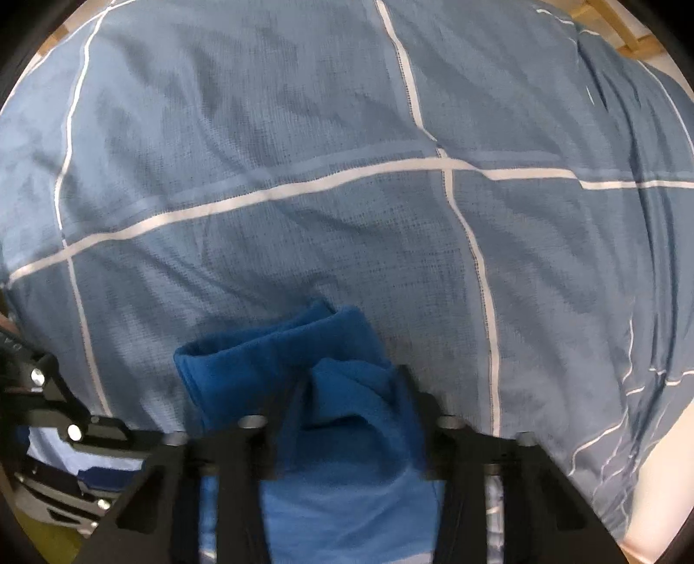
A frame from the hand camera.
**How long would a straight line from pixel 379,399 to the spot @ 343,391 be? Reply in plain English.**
Around 15 millimeters, point to point.

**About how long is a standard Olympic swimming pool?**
50 metres

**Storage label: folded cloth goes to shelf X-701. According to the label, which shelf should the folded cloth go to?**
X-701

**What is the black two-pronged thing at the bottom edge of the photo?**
A gripper

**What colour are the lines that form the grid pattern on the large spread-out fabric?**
The lines are white.

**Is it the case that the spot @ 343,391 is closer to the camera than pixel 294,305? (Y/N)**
Y

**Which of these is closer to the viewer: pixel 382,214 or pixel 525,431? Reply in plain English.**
The nearer one is pixel 382,214.

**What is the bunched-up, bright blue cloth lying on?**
It is lying on a larger piece of fabric with a grid pattern.

